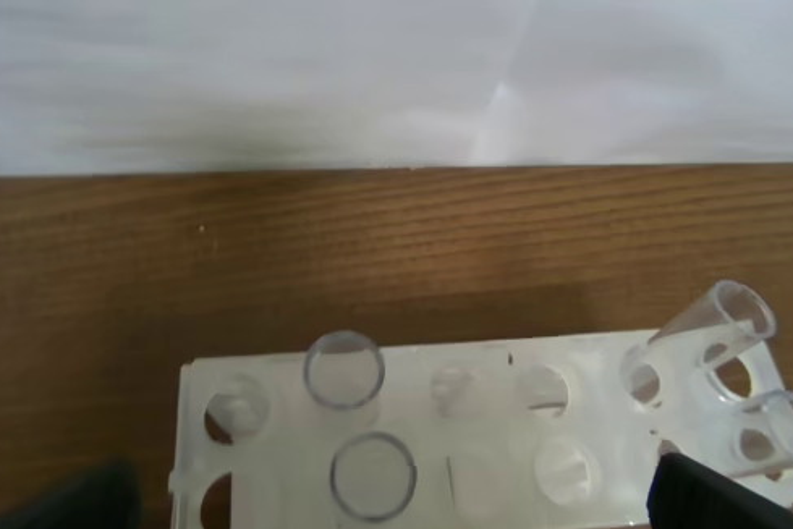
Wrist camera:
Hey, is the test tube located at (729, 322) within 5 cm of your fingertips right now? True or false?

False

